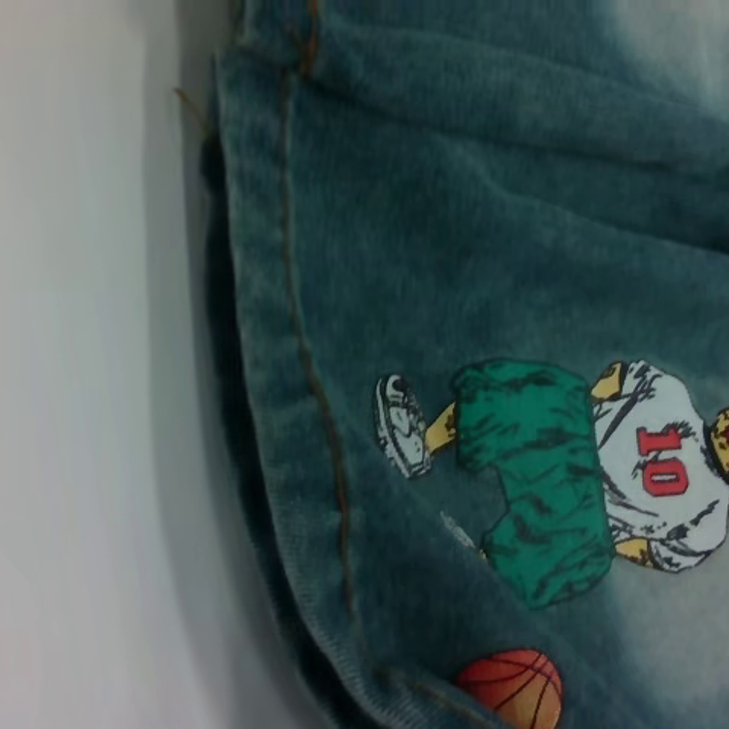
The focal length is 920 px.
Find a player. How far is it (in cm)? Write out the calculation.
Pixel: (594, 473)
Edge pixels: (558, 367), (590, 585)
Apparent span = sqrt((590 - 558)^2 + (585 - 367)^2) = 220 px
Real span: about 5.6 cm
Depth = focal length * real span / apparent span = 920 * 5.6 / 220 = 23.4 cm
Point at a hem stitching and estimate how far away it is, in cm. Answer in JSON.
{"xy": [313, 381], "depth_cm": 18.9}
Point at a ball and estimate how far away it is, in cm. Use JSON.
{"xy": [511, 688], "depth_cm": 20.3}
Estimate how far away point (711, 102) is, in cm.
32.2
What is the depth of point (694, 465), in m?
0.278
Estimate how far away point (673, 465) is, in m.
0.271
